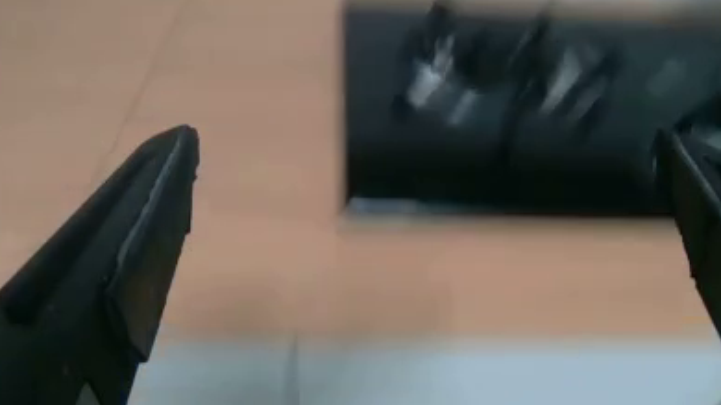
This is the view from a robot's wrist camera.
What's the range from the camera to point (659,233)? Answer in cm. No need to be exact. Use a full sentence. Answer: Looking through the camera, point (659,233) is about 45 cm away.
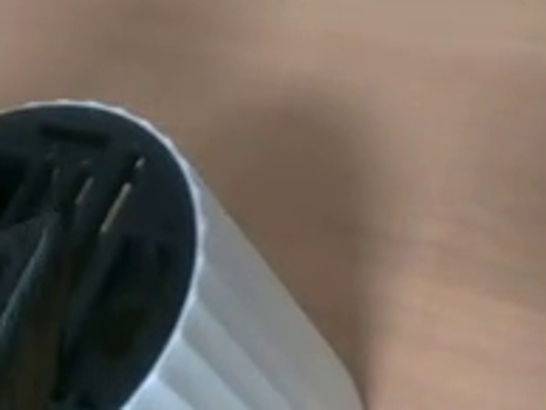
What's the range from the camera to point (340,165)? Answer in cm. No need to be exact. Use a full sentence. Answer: Looking through the camera, point (340,165) is about 51 cm away.
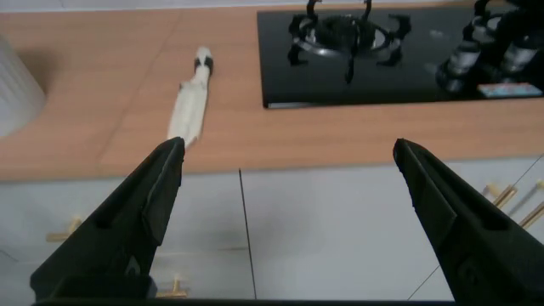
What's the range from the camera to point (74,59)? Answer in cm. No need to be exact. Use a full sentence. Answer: Looking through the camera, point (74,59) is about 45 cm away.
